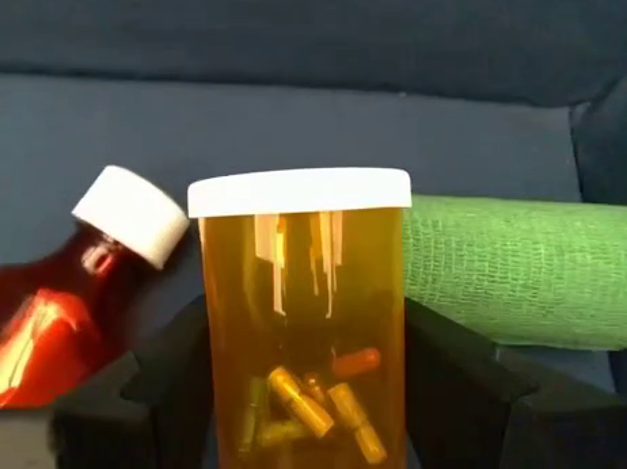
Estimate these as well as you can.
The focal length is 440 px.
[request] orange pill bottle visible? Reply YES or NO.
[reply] YES
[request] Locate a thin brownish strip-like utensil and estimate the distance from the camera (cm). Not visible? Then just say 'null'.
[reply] null
